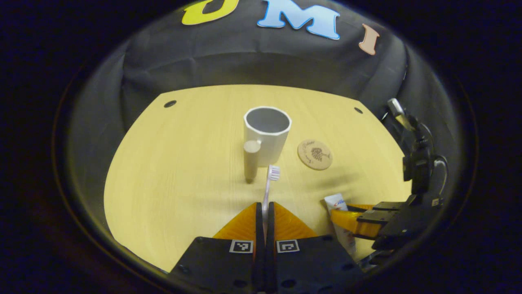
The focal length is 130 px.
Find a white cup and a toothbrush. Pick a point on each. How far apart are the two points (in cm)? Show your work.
White cup: pixel (267, 121), depth ≈ 26.3 cm
Toothbrush: pixel (274, 170), depth ≈ 17.3 cm
Difference across the image ≈ 10.0 cm
Depth difference = 26.3 − 17.3 = 9.0 cm
Straight-line distance = √(difference across the image² + depth difference²) = √(10.0² + 9.0²) = 13.5 cm
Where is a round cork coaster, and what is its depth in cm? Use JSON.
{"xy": [316, 156], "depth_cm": 29.7}
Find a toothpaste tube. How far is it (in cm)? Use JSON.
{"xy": [334, 200], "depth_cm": 20.2}
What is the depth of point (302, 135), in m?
0.35
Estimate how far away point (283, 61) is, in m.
0.47
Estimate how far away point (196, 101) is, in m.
0.43
